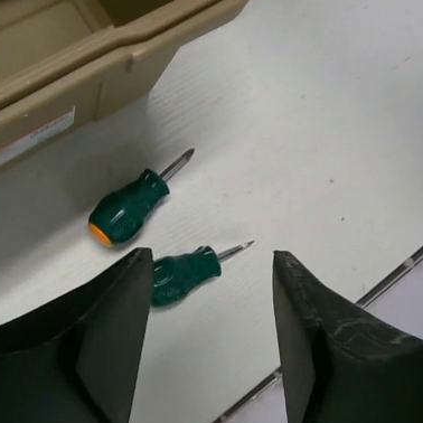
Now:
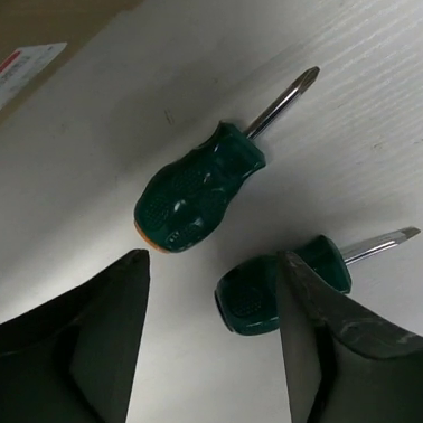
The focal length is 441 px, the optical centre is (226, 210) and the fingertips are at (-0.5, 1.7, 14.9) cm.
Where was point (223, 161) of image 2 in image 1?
[148, 188]
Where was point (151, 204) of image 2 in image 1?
[104, 212]
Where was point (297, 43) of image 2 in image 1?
[178, 139]
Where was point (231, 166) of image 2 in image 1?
[152, 191]
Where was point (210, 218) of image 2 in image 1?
[140, 223]
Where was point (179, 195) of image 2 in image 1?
[122, 207]
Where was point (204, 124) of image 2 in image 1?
[130, 174]
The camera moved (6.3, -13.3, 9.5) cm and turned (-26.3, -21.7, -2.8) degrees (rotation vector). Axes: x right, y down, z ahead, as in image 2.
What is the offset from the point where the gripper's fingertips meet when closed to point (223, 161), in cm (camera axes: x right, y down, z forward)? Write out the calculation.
Match in image 1: (148, 188)
Lens distortion: small
Without the rotation = (148, 188) rotated by (26.3, 21.7, 2.8) degrees = (328, -40)
Disparity in y = -40 - 161 = -201 px
Pixels from centre = -40 - 210 = -250 px
Depth = (focal length · move down - pixels from centre · move ahead) / disparity = (441 · (-13.3) - (-250) · 9.5) / (-201) = (-5865.3 - (-2375)) / (-201) = -3490.3 / (-201) = 17.4 cm
Right of the camera = (x - centre x) · depth / focal length = (223 - 226) · 17.4 / 441 = -0.1 cm
Down from the camera = (y - centre y) · depth / focal length = (161 - 210) · 17.4 / 441 = -1.9 cm
Offset = (right, down, depth) - fingertips = (-0.1, -1.9, 17.4) - (-0.5, 1.7, 14.9) = (0.4, -3.6, 2.5) cm
Would the fingertips close on that exact spot? no
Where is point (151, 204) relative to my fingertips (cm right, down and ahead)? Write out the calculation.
Match in image 1: (104, 212)
Lens distortion: small
Without the rotation = (104, 212) rotated by (26.3, 21.7, 2.8) degrees = (279, -7)
Disparity in y = -7 - 204 = -211 px
Pixels from centre = -7 - 210 = -217 px
Depth = (focal length · move down - pixels from centre · move ahead) / disparity = (441 · (-13.3) - (-217) · 9.5) / (-211) = (-5865.3 - (-2061.5)) / (-211) = -3803.8 / (-211) = 18.0 cm
Right of the camera = (x - centre x) · depth / focal length = (151 - 226) · 18.0 / 441 = -3.1 cm
Down from the camera = (y - centre y) · depth / focal length = (204 - 210) · 18.0 / 441 = -0.2 cm
Offset = (right, down, depth) - fingertips = (-3.1, -0.2, 18.0) - (-0.5, 1.7, 14.9) = (-2.6, -1.9, 3.1) cm
Would the fingertips close on that exact spot? no
